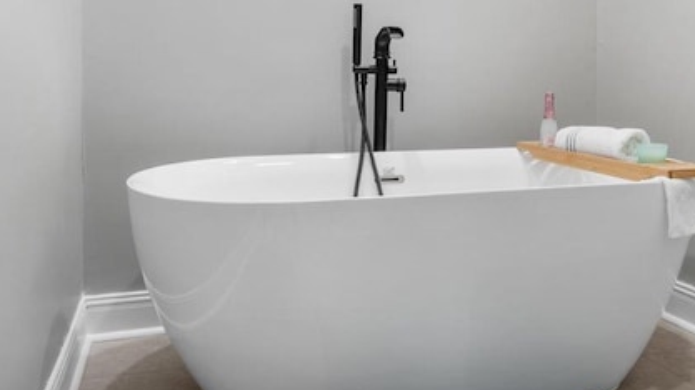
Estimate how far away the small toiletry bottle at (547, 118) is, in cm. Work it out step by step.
Opposite edges: (552, 92), (545, 145)
Real size ≈ 18.9 cm
Size in pixels = √((552 - 545)² + (145 - 92)²) = 53 px
Focal length ≈ 630 px
Depth = focal length · real size / size in pixels = 630 · 18.9 / 53 = 224.7 cm
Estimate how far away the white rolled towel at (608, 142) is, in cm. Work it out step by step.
Opposite edges: (554, 137), (650, 142)
Real size ≈ 28.9 cm
Size in pixels = √((650 - 554)² + (142 - 137)²) = 96 px
Depth = focal length · real size / size in pixels = 630 · 28.9 / 96 = 189.7 cm
